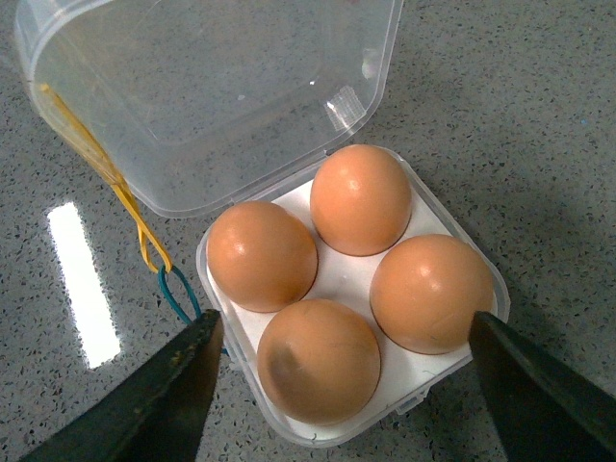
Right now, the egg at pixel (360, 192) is 6 centimeters from the gripper tips.
